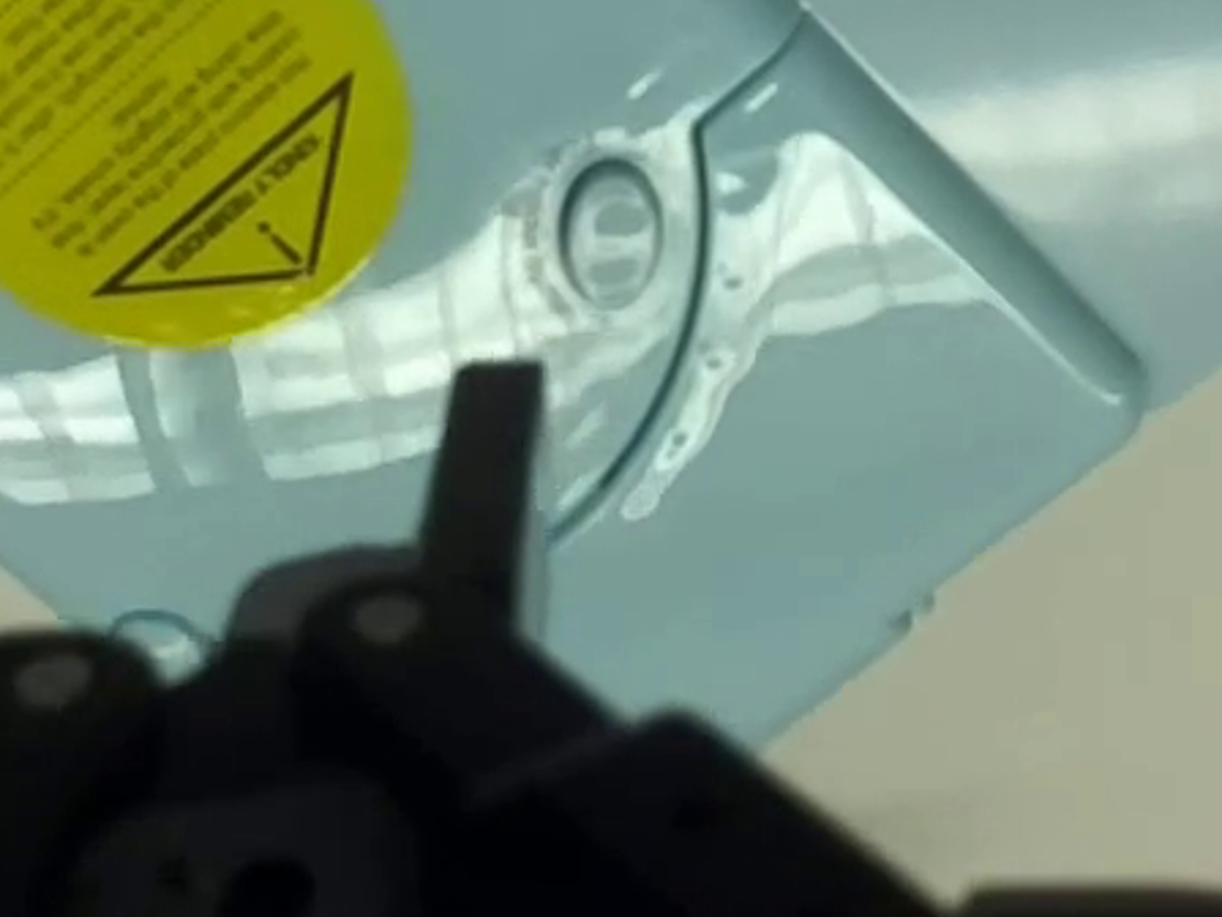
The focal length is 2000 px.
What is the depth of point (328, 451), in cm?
27.8
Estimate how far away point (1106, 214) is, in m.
0.272
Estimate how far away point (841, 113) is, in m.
0.261
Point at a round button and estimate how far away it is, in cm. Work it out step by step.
Pixel: (612, 233)
Endpoints: (611, 156), (611, 309)
Size in pixels = 309 - 156 = 153 px
Physical size: about 2.1 cm
Depth = focal length * physical size / size in pixels = 2000 * 2.1 / 153 = 27.5 cm
